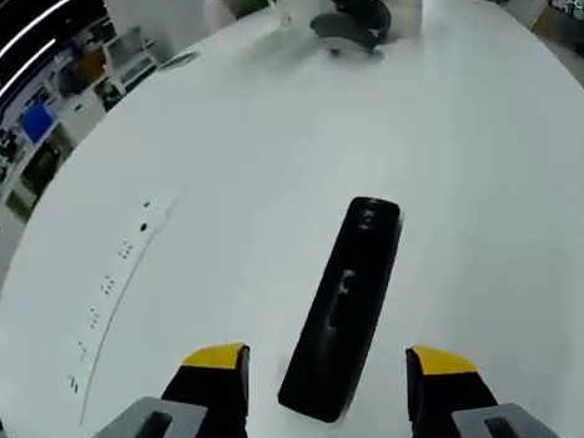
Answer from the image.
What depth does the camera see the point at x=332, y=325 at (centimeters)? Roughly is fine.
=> 15 cm
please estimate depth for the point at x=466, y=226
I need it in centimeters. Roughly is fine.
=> 17 cm
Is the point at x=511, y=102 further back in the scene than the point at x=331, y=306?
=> yes
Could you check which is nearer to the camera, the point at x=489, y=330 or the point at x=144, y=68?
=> the point at x=489, y=330
